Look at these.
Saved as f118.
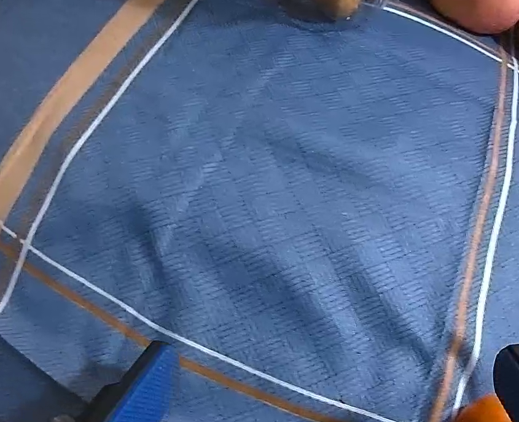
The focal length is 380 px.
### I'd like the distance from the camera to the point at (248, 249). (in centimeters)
14.9 cm

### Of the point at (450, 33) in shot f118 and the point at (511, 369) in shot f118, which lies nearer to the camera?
the point at (511, 369) in shot f118

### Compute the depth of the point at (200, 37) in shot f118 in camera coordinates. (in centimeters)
19.3 cm

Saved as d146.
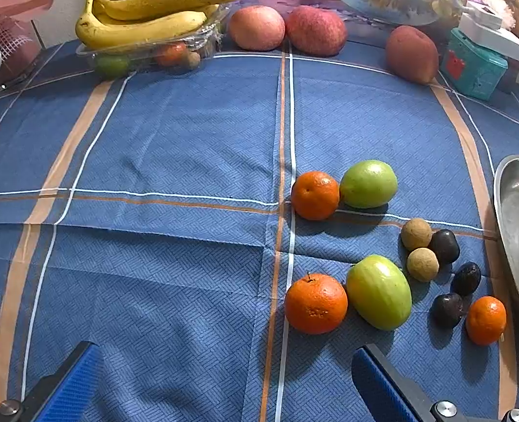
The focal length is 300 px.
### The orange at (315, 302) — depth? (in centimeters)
16.3 cm

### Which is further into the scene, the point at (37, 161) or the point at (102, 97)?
the point at (102, 97)

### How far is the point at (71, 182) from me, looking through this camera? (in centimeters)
24.6 cm

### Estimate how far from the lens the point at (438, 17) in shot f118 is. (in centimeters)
20.7 cm

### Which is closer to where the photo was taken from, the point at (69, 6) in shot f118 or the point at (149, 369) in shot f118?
the point at (149, 369) in shot f118

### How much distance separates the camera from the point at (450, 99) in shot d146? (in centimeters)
32.5 cm

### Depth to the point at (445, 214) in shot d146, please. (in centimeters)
23.4 cm

